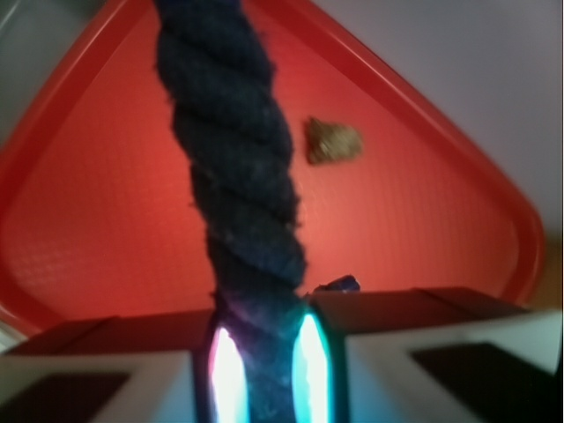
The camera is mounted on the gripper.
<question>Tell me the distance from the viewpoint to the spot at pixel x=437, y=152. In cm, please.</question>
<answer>Approx. 22.6 cm.</answer>
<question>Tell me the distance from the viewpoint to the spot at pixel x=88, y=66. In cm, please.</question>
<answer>Approx. 18.1 cm.</answer>
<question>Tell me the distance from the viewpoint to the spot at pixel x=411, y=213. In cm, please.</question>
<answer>Approx. 22.8 cm.</answer>
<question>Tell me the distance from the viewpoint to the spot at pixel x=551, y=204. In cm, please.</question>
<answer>Approx. 24.0 cm.</answer>
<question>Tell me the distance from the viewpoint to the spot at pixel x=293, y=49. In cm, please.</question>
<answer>Approx. 20.1 cm.</answer>
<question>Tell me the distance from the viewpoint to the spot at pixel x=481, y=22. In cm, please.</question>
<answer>Approx. 21.3 cm.</answer>
